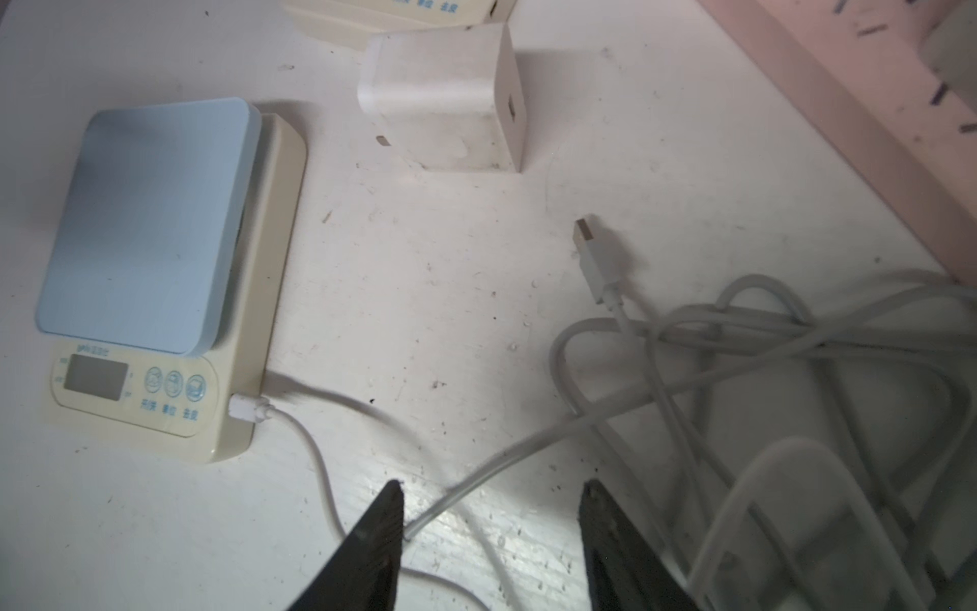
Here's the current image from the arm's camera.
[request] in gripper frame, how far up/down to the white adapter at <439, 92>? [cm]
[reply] up by 9.6 centimeters
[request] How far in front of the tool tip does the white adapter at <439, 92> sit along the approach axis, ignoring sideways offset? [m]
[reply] 0.080 meters
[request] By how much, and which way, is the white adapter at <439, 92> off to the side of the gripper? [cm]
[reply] left by 2.0 centimeters
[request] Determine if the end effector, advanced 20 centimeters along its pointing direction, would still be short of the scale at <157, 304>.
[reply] no
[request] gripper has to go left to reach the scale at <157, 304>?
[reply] yes
